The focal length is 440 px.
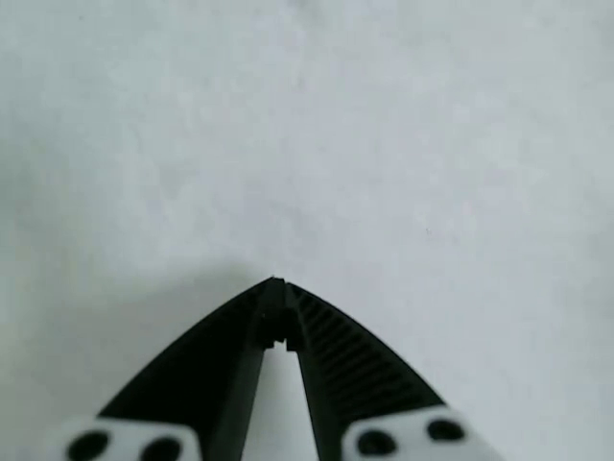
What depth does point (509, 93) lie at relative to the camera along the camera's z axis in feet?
0.547

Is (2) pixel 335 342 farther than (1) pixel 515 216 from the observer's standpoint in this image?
No

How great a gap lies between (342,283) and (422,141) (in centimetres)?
6.1

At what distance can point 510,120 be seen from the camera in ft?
0.547

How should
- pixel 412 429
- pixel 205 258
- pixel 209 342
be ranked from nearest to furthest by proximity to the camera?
pixel 412 429
pixel 209 342
pixel 205 258

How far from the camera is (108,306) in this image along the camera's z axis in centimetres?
15.4

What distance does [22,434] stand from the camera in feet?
0.496

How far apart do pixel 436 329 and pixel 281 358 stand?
2.27 inches

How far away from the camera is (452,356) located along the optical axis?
0.160 meters

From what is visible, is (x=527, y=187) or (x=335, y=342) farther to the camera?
(x=527, y=187)

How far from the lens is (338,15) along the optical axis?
163mm

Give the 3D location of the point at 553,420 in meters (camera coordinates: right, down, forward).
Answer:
(0.095, 0.073, 0.162)

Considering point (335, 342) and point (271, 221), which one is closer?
point (335, 342)

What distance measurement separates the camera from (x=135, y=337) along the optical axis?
6.05 inches

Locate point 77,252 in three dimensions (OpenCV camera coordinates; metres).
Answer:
(-0.079, 0.009, 0.154)

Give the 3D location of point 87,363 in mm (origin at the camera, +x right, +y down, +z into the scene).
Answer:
(-74, 48, 153)

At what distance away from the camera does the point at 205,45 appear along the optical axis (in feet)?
0.523

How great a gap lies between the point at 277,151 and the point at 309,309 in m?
0.065

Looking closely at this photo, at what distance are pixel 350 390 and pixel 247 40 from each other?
0.127m

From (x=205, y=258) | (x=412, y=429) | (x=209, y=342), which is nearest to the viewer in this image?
(x=412, y=429)

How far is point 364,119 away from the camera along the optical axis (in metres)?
0.163

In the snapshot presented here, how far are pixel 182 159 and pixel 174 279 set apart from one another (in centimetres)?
4.3

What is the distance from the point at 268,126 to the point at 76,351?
105 millimetres
